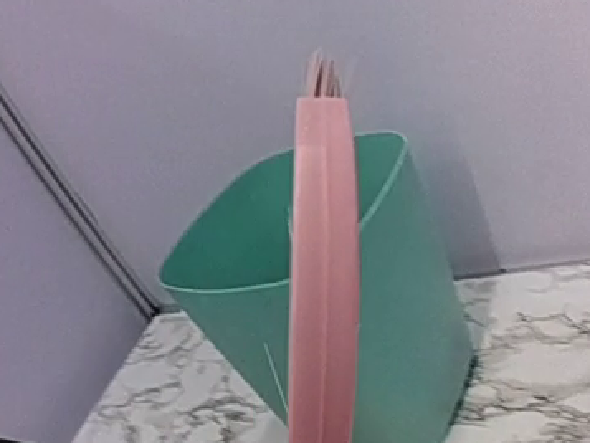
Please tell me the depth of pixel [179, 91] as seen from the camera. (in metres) Seen from the camera, pixel [179, 91] lies at a depth of 0.720 metres.
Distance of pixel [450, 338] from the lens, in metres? Along the camera's viewing axis, pixel [450, 338] is 0.508 metres out.
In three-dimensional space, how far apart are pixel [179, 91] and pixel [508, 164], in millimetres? As the crow flies, pixel [179, 91] to pixel [508, 164] is 416 millimetres.
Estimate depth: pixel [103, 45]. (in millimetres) Looking through the camera, pixel [103, 45] is about 717 millimetres away.
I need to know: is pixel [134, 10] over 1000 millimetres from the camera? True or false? false
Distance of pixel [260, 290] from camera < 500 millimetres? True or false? true
